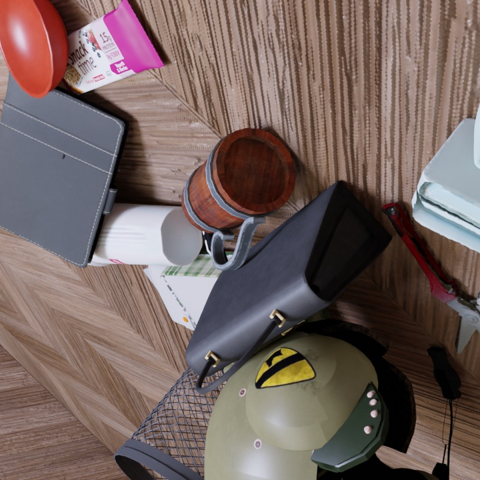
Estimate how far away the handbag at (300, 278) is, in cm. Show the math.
Edge pixels: (186, 361), (372, 213)
Actual size ≈ 20.7 cm
Size in the image = √((372 − 186)² + (361 − 213)²) = 238 px
Focal length ≈ 610 px
Depth = focal length × actual size ÷ size in the image = 610 × 20.7 ÷ 238 = 53.1 cm
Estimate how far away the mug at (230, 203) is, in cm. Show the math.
Edge pixels: (286, 145), (210, 254)
Actual size ≈ 12.8 cm
Size in the image = √((286 − 210)² + (254 − 145)²) = 133 px
Depth = focal length × actual size ÷ size in the image = 610 × 12.8 ÷ 133 = 58.7 cm
